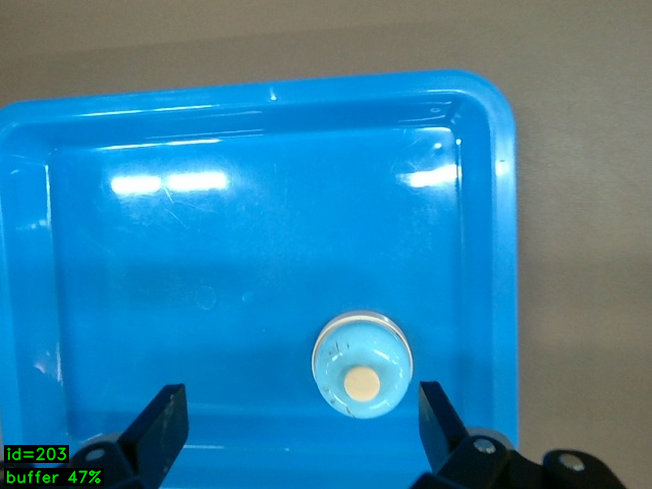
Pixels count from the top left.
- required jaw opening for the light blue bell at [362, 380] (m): 0.059
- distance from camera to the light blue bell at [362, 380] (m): 0.219
